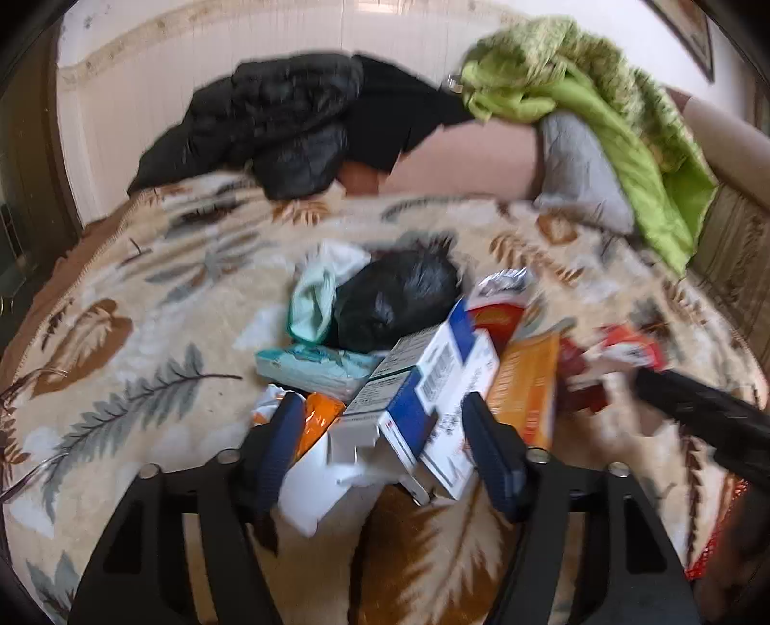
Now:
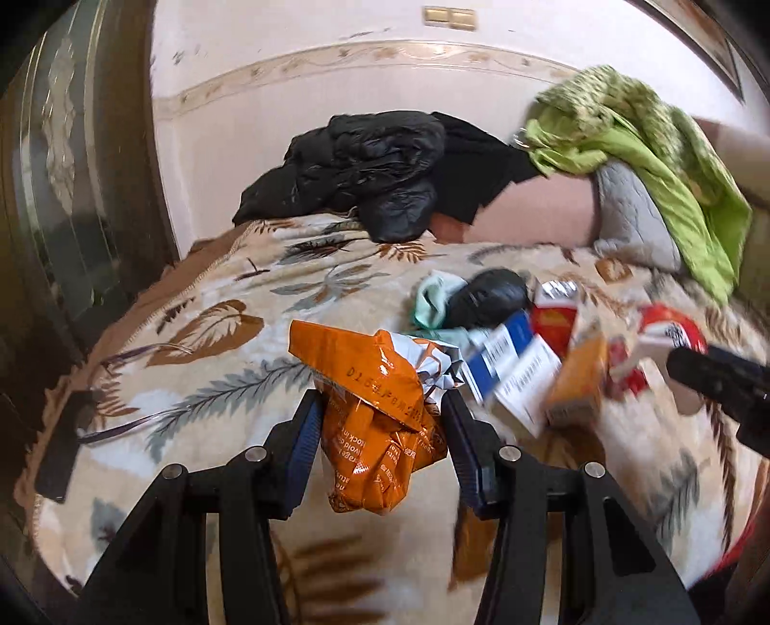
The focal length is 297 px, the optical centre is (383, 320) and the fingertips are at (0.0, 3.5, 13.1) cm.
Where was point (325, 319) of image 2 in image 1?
[189, 319]
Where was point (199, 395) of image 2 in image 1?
[73, 434]
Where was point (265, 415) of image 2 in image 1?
[127, 462]
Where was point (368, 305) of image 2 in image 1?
[237, 295]
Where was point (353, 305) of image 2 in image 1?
[221, 297]
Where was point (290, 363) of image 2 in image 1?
[150, 388]
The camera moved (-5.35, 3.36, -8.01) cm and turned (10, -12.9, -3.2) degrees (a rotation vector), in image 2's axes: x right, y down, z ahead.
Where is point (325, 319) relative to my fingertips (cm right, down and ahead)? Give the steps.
Match in image 1: (189, 319)
Lens distortion: too large to triangulate
Depth: about 33.0 cm
Right of the camera = (x - centre x) * depth / focal length = (325 - 383) * 33.0 / 297 = -6.4 cm
Down from the camera = (y - centre y) * depth / focal length = (319 - 320) * 33.0 / 297 = -0.1 cm
From the fingertips = (right, down, depth) - fingertips = (-6.4, -0.1, 33.0) - (0.0, 3.5, 13.1) = (-6.4, -3.6, 19.9) cm
Between the fingers? no
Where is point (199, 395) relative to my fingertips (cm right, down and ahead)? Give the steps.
Match in image 1: (73, 434)
Lens distortion: too large to triangulate
Depth: about 24.8 cm
Right of the camera: about -18.4 cm
Down from the camera: about 7.5 cm
From the fingertips = (right, down, depth) - fingertips = (-18.4, 7.5, 24.8) - (0.0, 3.5, 13.1) = (-18.4, 4.0, 11.7) cm
Between the fingers? no
